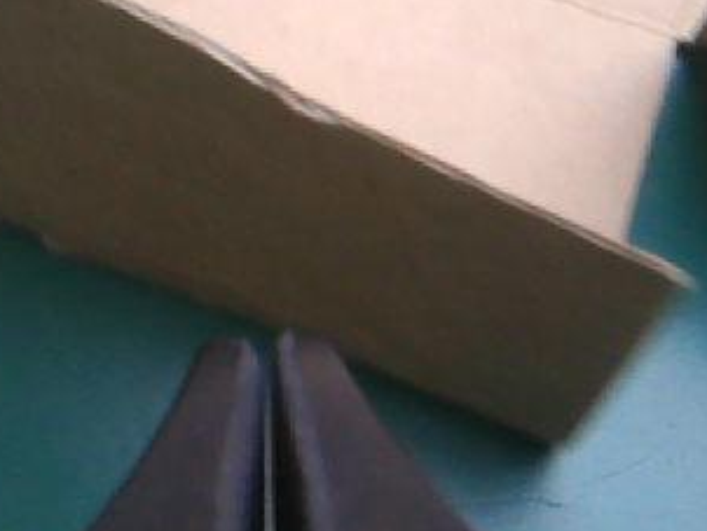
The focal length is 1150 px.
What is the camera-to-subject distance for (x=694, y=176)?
10.26 inches

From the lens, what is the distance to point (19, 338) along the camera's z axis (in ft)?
0.805

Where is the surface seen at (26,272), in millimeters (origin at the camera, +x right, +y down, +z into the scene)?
(-70, 2, 246)

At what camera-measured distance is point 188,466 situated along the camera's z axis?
0.300 feet

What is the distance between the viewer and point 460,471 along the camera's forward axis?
9.27 inches

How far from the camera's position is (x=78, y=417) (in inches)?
9.46

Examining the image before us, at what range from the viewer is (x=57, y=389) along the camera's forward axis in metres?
0.242

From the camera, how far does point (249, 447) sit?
0.096 metres

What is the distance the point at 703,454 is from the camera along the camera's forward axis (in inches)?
9.76

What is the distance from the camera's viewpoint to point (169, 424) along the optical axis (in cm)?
9.9

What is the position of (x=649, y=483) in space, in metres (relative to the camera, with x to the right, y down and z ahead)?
(0.058, 0.043, 0.246)

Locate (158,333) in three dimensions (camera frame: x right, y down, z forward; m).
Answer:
(-0.041, 0.014, 0.242)
